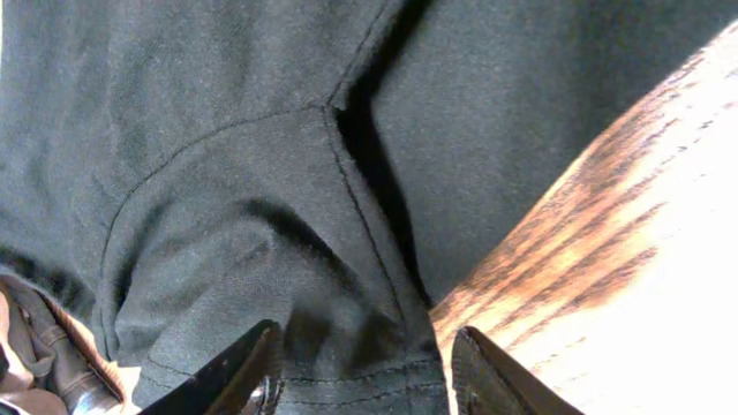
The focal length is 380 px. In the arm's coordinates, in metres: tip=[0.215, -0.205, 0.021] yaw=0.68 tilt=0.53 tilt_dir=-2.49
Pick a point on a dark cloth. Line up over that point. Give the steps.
Dark cloth: at (278, 157)
Where the gripper would land: (374, 332)
Error right in the image: about -0.029 m
Error up in the image: about 0.042 m
Image right, in the arm's axes = (cos(yaw), sin(yaw)) = (cos(0.68), sin(0.68)) = (0.778, 0.629)
Image up, in the arm's axes = (-sin(yaw), cos(yaw)) = (-0.629, 0.778)
Move = error right * image right + error up * image up = -0.029 * (0.778, 0.629) + 0.042 * (-0.629, 0.778) = (-0.049, 0.014) m
New position = tip + move = (0.215, -0.205) + (-0.049, 0.014) = (0.166, -0.191) m
Length of the move = sqrt((-0.049)^2 + 0.014^2) = 0.051 m
Already lined up (within 0.02 m)? 0.051 >= 0.02, so no
